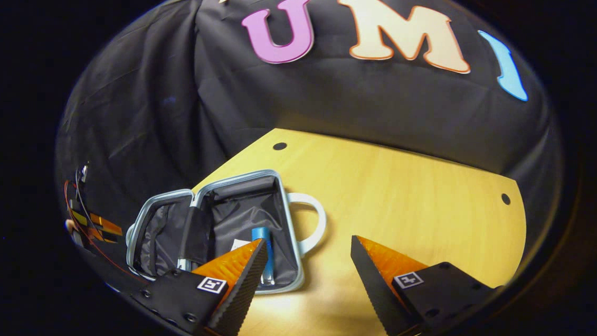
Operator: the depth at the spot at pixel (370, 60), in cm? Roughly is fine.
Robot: 37 centimeters
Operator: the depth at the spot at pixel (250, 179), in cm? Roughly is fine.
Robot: 41 centimeters
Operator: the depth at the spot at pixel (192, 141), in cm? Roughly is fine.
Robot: 82 centimeters
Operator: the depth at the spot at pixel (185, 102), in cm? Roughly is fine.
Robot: 72 centimeters
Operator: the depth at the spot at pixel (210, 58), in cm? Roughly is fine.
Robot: 63 centimeters
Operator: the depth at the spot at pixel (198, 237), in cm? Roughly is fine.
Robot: 28 centimeters
